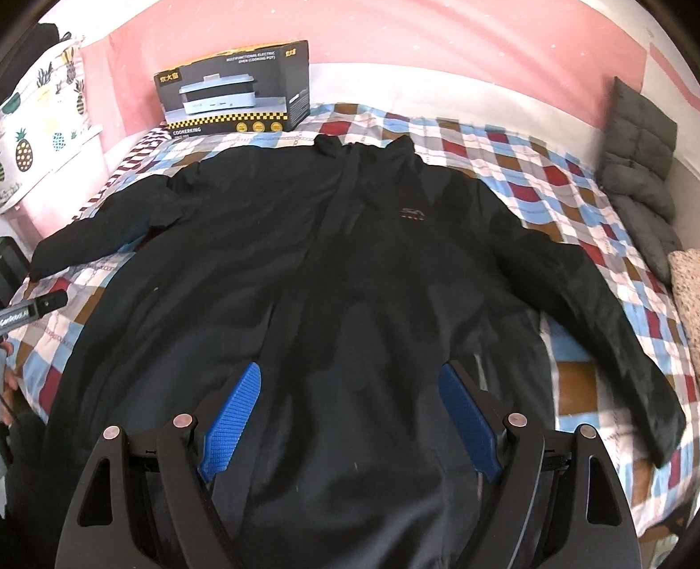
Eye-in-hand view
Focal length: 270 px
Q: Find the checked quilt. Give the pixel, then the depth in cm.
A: 550,181, 54.8 cm
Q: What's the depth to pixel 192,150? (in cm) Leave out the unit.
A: 55.7
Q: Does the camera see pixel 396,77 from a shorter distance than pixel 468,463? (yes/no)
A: No
